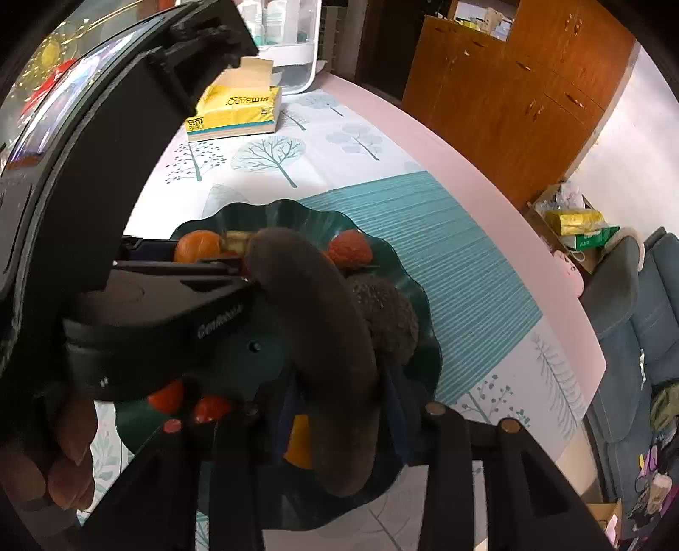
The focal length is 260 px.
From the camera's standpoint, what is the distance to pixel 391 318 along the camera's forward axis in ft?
0.445

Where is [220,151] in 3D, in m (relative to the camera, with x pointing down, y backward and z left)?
(-0.186, -0.280, 0.159)

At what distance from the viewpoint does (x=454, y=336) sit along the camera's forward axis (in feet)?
0.643

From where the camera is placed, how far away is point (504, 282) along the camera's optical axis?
229 mm

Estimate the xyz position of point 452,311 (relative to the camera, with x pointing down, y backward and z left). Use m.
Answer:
(0.017, -0.206, -0.095)

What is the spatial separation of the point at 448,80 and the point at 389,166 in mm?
1722

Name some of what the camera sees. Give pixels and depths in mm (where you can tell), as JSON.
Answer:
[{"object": "blue sofa", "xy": [637, 339]}, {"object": "bowl", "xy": [323, 216], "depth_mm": 205}, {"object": "dark brown overripe banana", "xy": [323, 339], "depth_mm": 96}]

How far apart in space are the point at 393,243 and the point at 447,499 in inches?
8.47

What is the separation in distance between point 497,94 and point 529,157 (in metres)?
0.435

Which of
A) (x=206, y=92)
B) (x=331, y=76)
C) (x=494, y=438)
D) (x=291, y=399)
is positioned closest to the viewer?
(x=494, y=438)

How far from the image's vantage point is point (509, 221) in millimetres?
279

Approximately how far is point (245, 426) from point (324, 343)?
1.66 inches

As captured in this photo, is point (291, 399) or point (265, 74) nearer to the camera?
point (291, 399)

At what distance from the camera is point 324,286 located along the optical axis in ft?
0.324

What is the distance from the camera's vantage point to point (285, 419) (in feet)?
0.253

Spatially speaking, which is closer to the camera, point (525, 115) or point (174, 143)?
point (174, 143)

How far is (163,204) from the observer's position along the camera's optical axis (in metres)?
0.230

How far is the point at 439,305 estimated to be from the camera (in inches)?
8.18
